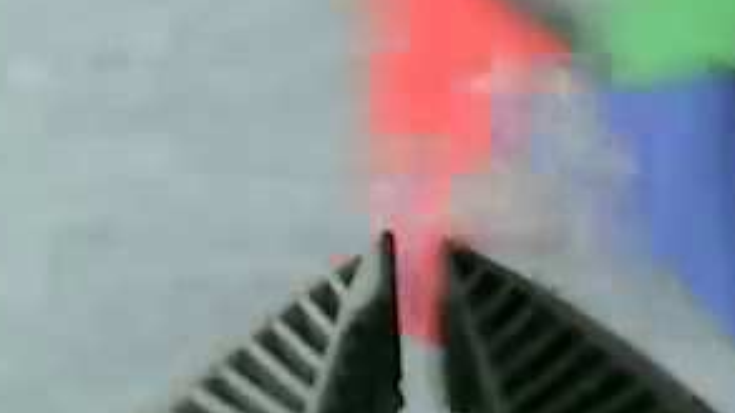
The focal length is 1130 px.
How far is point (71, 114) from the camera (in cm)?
28.7
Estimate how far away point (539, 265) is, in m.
0.214
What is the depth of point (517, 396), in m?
0.103
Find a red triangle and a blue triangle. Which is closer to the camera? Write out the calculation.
Red triangle: pixel (449, 44), depth ≈ 23.0 cm
Blue triangle: pixel (688, 132), depth ≈ 19.6 cm
Comparison: 19.6 < 23.0
Closer: blue triangle
